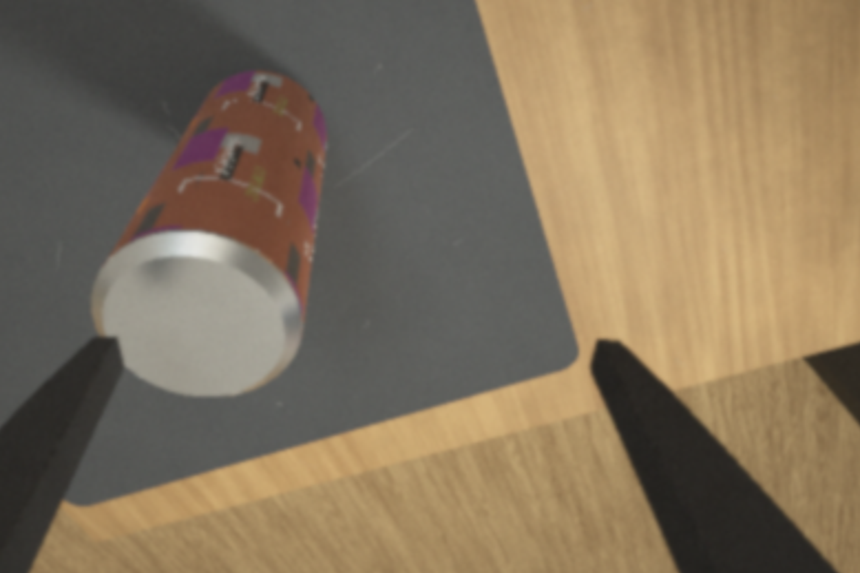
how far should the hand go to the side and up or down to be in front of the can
Left by 3.2 cm, then up by 1.7 cm
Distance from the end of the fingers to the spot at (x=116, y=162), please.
18.6 cm
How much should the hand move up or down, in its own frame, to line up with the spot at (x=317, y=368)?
Down by 14.0 cm
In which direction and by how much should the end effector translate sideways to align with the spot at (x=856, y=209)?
Right by 22.9 cm
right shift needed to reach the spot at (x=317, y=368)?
No
